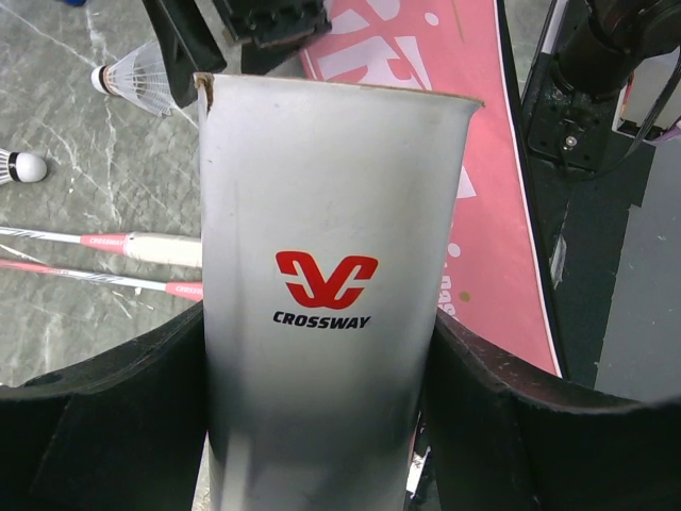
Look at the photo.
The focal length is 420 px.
[request] Distance of pixel (313, 219) from the lens?
[reply] Around 8.0 cm.
[request] Check whether the distance from the camera to pixel (305, 155) is below 20 cm. Yes or no?
[reply] Yes.
[request] Which would the camera see as farther away: pixel (562, 353) or pixel (603, 131)?
[reply] Pixel (603, 131).
[request] Can you tell me whether pixel (175, 349) or pixel (125, 84) is closer to the camera?
[reply] Pixel (175, 349).
[request] Depth estimate for pixel (543, 411), please.
[reply] Around 5.4 cm.
[request] Any idea how far pixel (125, 84) is from pixel (603, 131)?
[reply] Around 43.7 cm.
